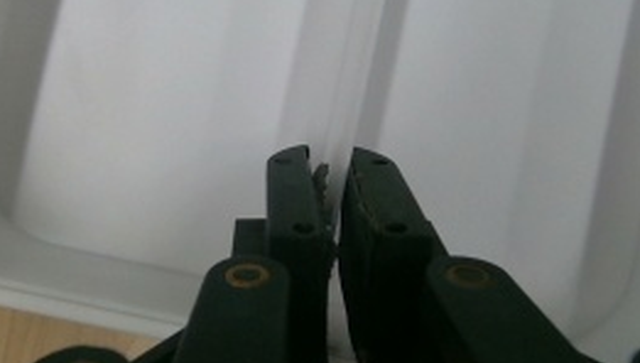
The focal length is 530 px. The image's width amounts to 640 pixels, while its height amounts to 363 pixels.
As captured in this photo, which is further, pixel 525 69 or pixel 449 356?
pixel 525 69

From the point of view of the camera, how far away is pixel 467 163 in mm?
185

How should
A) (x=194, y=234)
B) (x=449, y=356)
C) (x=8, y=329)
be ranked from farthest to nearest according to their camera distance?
(x=8, y=329) > (x=194, y=234) > (x=449, y=356)

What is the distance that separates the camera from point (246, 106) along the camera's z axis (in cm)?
17.9

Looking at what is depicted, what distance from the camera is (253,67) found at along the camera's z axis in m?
0.181

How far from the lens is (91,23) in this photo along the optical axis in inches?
6.95

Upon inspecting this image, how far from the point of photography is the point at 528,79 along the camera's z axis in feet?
0.622

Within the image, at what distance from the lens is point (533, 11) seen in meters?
0.191

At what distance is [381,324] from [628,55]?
0.532 ft

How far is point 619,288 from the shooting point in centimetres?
18.9

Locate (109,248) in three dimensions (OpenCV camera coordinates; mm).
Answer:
(-70, 22, 171)

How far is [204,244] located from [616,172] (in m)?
0.142

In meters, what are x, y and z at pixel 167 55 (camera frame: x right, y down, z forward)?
(-0.053, -0.044, 0.179)

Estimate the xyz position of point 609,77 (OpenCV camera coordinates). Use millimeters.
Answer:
(100, -36, 192)

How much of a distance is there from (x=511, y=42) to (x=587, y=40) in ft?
0.088

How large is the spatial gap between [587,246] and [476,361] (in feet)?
0.486

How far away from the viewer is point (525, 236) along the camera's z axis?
187 mm

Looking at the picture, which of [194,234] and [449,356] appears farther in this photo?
[194,234]

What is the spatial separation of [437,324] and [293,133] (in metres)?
0.113

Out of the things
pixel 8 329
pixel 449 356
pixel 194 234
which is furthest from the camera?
pixel 8 329

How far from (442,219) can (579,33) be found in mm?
82

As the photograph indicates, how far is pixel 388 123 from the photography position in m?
0.182

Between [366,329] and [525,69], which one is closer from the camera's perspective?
[366,329]
